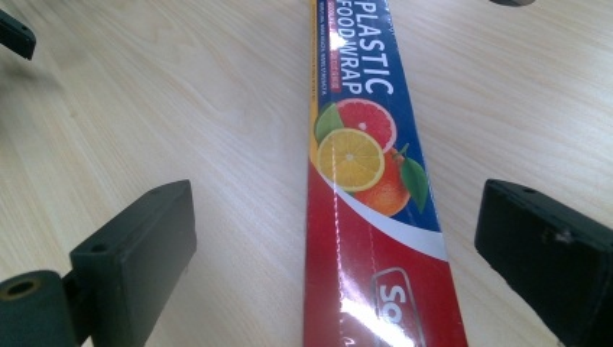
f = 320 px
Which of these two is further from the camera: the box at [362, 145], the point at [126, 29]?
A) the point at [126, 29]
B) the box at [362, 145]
A) the point at [126, 29]

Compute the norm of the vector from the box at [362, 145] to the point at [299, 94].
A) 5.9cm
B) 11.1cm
B) 11.1cm

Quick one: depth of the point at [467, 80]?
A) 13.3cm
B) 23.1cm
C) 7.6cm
B) 23.1cm

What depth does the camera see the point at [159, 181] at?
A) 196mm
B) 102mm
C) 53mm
A) 196mm

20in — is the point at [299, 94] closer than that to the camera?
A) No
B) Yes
B) Yes

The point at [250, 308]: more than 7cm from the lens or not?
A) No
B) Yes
B) Yes

